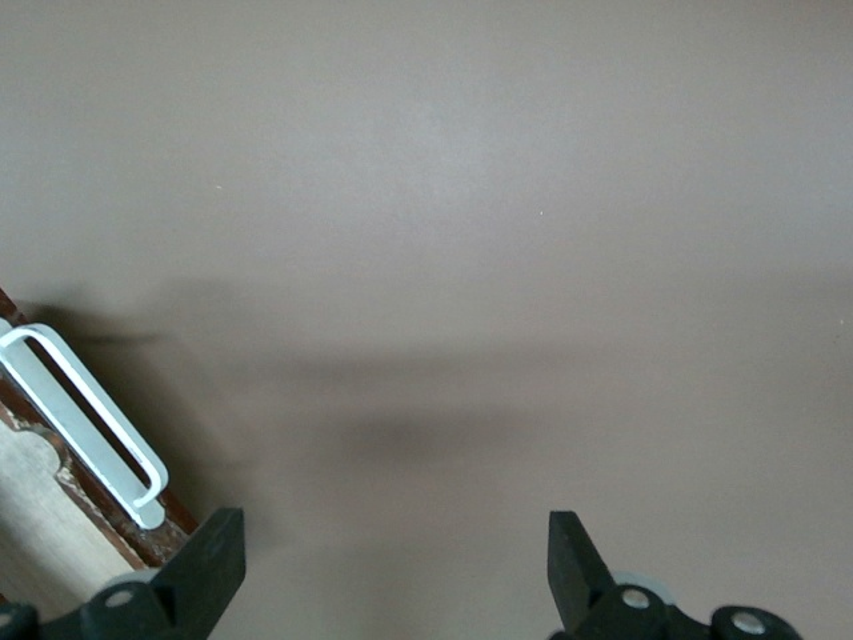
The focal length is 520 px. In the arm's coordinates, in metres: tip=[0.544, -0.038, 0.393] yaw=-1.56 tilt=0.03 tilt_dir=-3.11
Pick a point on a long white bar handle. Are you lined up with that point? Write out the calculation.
Long white bar handle: pixel (137, 499)
Where the gripper would land: (416, 304)
Error right in the picture ≈ -0.218 m
Error up in the picture ≈ -0.125 m
Picture right, in the arm's axes = (cos(yaw), sin(yaw)) = (cos(-1.56), sin(-1.56)) = (0.011, -1.000)
Picture up, in the arm's axes = (-sin(yaw), cos(yaw)) = (1.000, 0.011)
Move = error right × picture right + error up × picture up = -0.218 × (0.011, -1.000) + (-0.125) × (1.000, 0.011) = (-0.127, 0.217) m
New position = tip + move = (0.544, -0.038) + (-0.127, 0.217) = (0.417, 0.179) m
Length of the move = √((-0.127)² + 0.217²) = 0.251 m
Lined up (within 0.02 m)? 0.251 ≥ 0.02, so no
